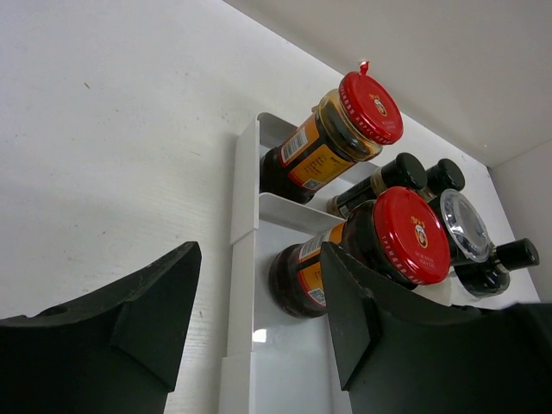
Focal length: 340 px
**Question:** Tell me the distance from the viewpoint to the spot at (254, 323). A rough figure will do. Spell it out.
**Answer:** Twenty-seven centimetres.

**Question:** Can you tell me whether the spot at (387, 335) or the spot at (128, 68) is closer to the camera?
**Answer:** The spot at (387, 335).

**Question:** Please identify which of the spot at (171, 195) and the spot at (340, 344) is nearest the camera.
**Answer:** The spot at (340, 344).

